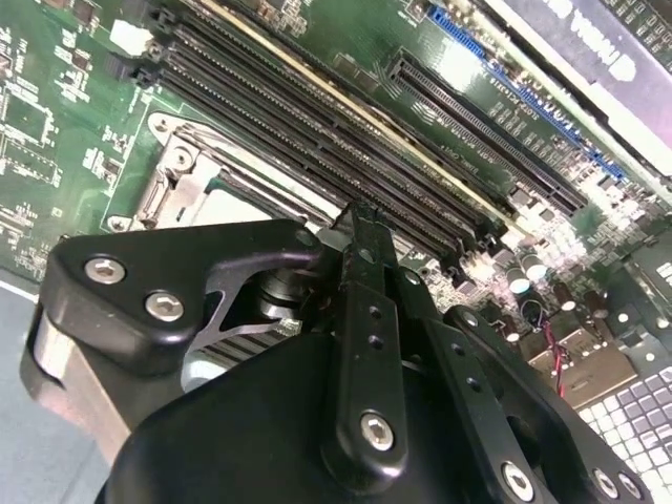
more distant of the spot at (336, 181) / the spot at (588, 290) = the spot at (588, 290)
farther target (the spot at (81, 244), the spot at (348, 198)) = the spot at (348, 198)
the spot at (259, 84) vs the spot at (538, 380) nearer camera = the spot at (538, 380)
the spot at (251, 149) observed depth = 161 mm
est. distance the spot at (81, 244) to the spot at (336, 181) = 103 mm
